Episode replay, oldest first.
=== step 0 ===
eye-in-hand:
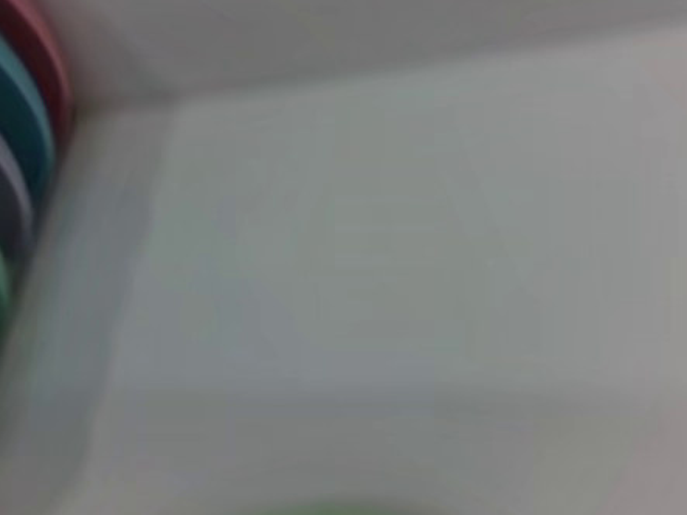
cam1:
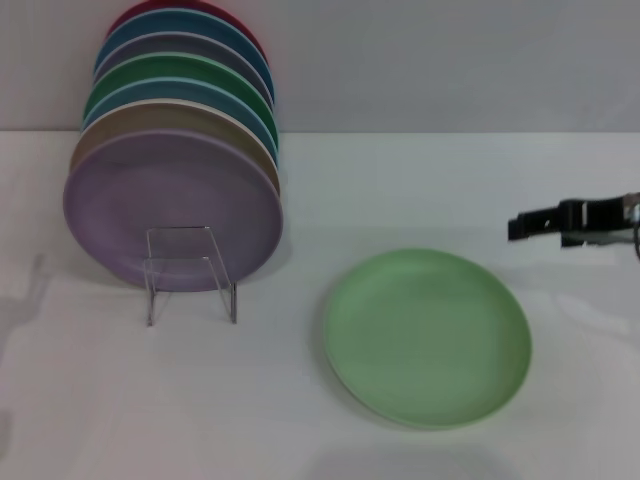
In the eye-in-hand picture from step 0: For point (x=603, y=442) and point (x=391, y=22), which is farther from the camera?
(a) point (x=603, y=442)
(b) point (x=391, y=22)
b

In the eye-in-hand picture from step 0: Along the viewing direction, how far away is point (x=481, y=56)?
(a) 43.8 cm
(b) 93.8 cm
a

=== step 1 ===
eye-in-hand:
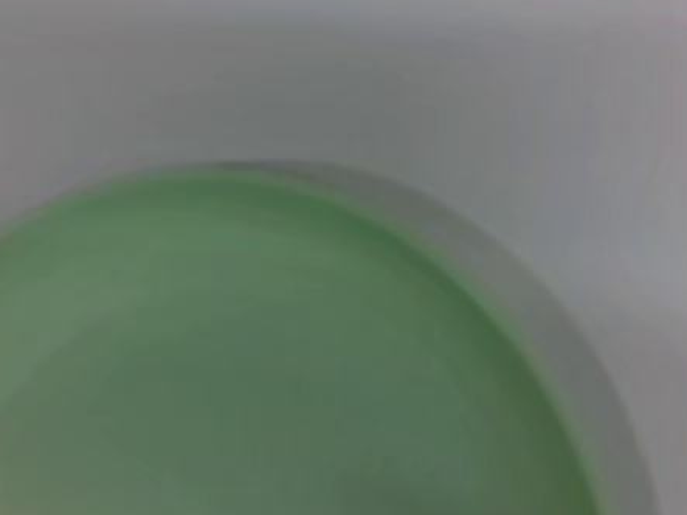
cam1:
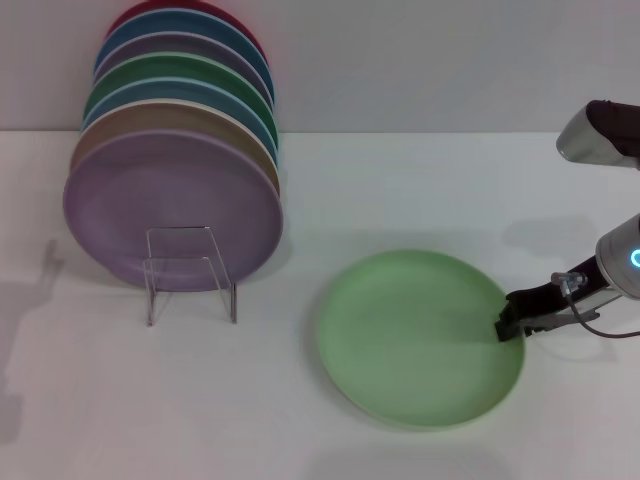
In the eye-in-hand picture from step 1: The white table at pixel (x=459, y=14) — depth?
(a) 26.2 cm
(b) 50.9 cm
a

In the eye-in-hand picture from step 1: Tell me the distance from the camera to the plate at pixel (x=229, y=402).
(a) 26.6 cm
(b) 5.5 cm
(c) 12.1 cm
a

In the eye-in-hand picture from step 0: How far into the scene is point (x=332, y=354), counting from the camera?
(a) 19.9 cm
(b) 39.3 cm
b

